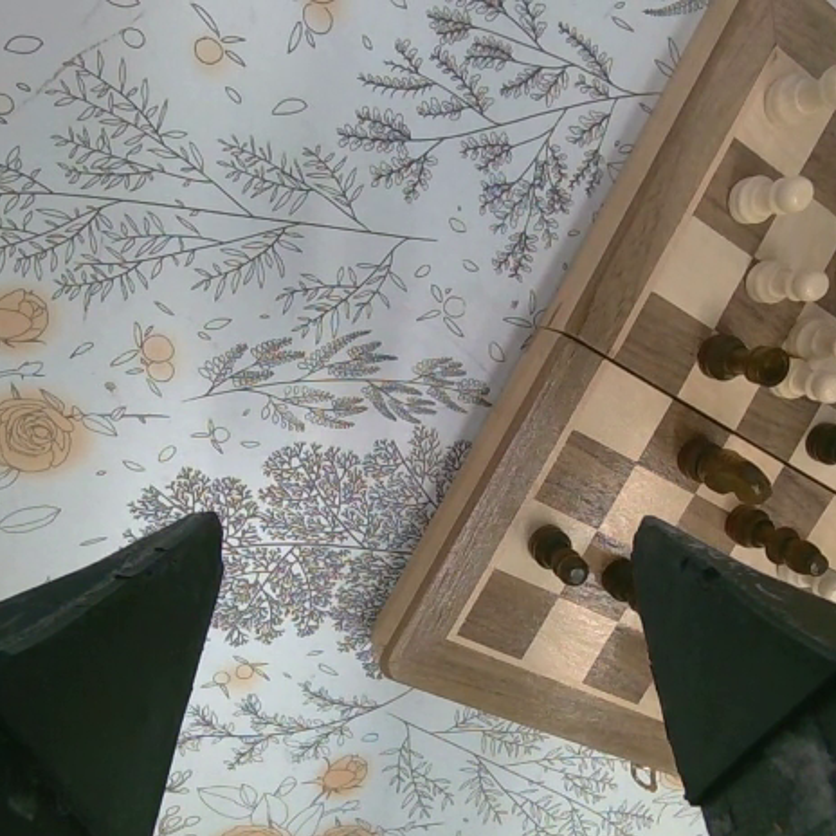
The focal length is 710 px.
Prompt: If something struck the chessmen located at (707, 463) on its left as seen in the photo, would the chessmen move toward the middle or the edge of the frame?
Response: The edge.

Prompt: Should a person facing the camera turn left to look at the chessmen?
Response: Yes.

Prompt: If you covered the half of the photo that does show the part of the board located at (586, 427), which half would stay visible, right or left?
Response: Left.

